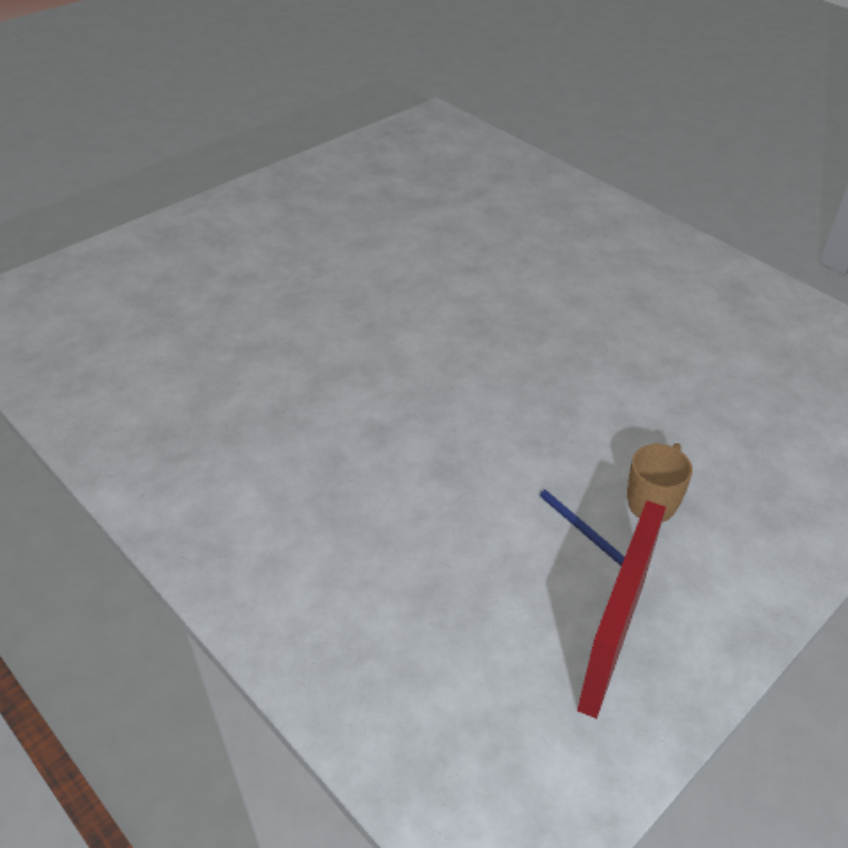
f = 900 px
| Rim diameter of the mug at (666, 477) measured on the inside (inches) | 2.7 inches |
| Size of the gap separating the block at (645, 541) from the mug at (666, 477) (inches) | 3.5 inches |
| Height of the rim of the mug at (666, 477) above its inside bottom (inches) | 2.8 inches |
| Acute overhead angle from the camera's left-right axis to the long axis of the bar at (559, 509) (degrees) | 51 deg |
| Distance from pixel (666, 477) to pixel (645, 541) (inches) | 9.7 inches |
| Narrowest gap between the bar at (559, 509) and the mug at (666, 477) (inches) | 2.4 inches |
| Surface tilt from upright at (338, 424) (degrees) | 90 deg |
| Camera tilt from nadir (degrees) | 45 deg |
